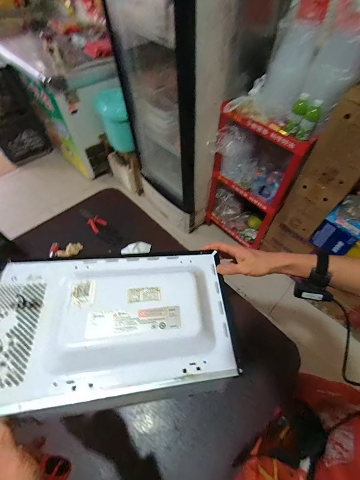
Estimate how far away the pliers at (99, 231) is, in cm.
84.1
